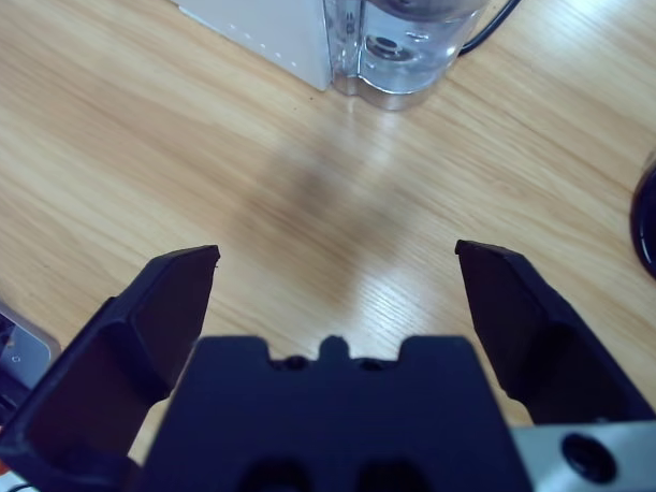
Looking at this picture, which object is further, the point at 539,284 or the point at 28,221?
the point at 28,221

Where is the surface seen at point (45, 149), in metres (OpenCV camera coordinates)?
(-0.219, -0.075, 0.251)

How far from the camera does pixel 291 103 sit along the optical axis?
0.238 metres

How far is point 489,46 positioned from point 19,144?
0.362 meters

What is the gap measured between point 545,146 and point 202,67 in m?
0.254

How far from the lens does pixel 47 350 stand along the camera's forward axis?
244 millimetres

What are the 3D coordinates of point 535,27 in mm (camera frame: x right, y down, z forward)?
(146, -154, 226)

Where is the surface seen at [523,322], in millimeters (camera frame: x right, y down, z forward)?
(49, 19, 78)

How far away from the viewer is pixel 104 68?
0.248 metres

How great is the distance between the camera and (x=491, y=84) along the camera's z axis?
0.229 m

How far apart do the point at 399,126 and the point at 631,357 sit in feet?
0.786

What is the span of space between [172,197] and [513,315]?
0.781 feet

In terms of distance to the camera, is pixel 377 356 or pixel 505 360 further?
pixel 377 356

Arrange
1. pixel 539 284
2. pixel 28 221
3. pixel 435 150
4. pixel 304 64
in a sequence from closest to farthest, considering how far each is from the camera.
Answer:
pixel 539 284, pixel 304 64, pixel 435 150, pixel 28 221

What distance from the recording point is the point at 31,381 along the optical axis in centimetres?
24.4

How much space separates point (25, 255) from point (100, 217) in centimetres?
7.2

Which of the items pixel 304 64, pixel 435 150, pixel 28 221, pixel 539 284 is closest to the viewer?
pixel 539 284

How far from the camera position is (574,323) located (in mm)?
68

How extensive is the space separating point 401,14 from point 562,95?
0.518 feet

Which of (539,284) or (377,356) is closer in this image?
(539,284)

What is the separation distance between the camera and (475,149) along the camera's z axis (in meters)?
0.229

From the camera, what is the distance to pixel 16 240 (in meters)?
0.253

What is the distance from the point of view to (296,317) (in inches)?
9.36
